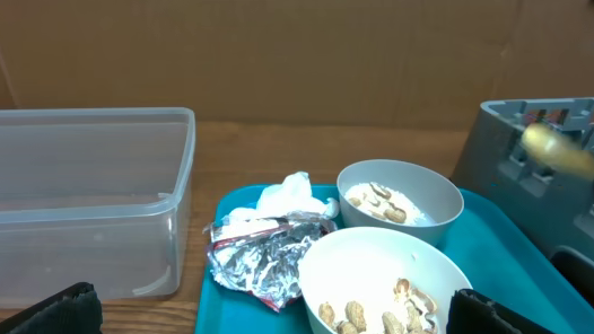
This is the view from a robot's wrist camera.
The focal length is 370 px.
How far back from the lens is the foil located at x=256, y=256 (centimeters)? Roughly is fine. 30 cm
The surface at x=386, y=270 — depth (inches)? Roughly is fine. 12 in
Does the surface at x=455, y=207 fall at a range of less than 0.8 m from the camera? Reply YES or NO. YES
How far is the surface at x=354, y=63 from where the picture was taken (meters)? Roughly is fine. 0.58 m
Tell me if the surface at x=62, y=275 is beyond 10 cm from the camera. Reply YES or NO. YES
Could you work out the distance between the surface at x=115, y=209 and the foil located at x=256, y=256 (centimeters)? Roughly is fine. 12 cm
